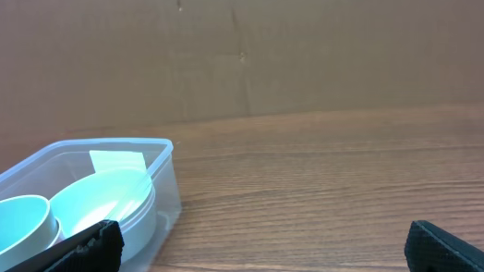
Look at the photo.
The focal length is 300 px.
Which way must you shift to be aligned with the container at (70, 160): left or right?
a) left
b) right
a
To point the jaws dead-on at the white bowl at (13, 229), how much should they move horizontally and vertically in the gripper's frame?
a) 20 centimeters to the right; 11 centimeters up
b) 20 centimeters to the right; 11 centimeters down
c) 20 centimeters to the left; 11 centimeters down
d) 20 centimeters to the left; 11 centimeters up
c
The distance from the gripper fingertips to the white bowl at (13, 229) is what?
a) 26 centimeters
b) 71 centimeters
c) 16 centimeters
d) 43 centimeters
a
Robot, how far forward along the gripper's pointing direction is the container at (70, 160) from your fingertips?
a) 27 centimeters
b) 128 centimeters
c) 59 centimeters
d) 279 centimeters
a
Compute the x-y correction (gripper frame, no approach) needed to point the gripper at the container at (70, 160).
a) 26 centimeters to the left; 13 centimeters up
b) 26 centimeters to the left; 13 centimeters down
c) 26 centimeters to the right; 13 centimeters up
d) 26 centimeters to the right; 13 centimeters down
b
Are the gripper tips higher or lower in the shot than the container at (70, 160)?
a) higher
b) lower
b
